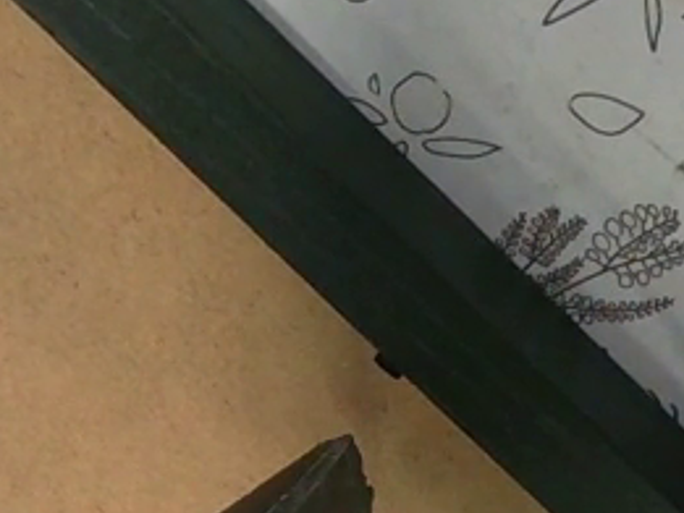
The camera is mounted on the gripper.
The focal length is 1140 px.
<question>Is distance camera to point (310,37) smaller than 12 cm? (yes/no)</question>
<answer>no</answer>
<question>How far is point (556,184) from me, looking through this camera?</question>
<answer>14 cm</answer>
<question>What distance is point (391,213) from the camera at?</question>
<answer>15 cm</answer>
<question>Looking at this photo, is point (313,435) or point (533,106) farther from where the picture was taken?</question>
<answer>point (313,435)</answer>
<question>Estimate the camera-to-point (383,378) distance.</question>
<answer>16 cm</answer>
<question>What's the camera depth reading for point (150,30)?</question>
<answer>15 cm</answer>
